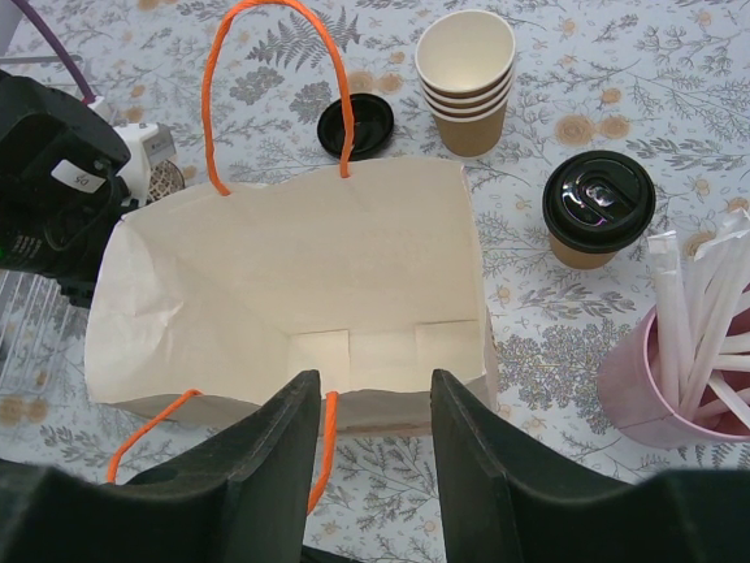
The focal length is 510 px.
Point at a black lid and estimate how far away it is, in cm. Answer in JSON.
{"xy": [599, 196], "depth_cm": 41.1}
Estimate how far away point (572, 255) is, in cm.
45.5
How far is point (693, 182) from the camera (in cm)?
50.0
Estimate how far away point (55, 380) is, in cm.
60.5
